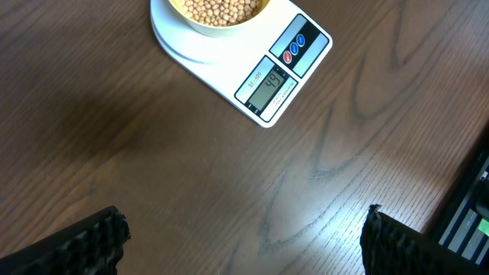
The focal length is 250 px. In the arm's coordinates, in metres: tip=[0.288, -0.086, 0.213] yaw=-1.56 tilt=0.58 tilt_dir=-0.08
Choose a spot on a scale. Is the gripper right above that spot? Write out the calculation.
Scale: at (257, 65)
Where the gripper would land: (236, 186)
Error right in the image ≈ 0.024 m
Error up in the image ≈ 0.149 m
Image right, in the arm's axes = (cos(yaw), sin(yaw)) = (cos(-1.56), sin(-1.56)) = (0.011, -1.000)
Image up, in the arm's axes = (-sin(yaw), cos(yaw)) = (1.000, 0.011)
Move = error right × image right + error up × image up = 0.024 × (0.011, -1.000) + 0.149 × (1.000, 0.011) = (0.149, -0.022) m
Target = tip + move = (0.288, -0.086) + (0.149, -0.022) = (0.437, -0.108) m
Length of the move = √(0.149² + (-0.022)²) = 0.151 m
Lined up (within 0.02 m)? 0.151 ≥ 0.02, so no
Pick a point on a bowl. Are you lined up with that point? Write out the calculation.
Bowl: at (211, 30)
Where the gripper would land: (236, 186)
Error right in the image ≈ -0.029 m
Error up in the image ≈ 0.165 m
Image right, in the arm's axes = (cos(yaw), sin(yaw)) = (cos(-1.56), sin(-1.56)) = (0.011, -1.000)
Image up, in the arm's axes = (-sin(yaw), cos(yaw)) = (1.000, 0.011)
Move = error right × image right + error up × image up = -0.029 × (0.011, -1.000) + 0.165 × (1.000, 0.011) = (0.165, 0.031) m
Target = tip + move = (0.288, -0.086) + (0.165, 0.031) = (0.453, -0.055) m
Length of the move = √(0.165² + 0.031²) = 0.168 m
Lined up (within 0.02 m)? 0.168 ≥ 0.02, so no
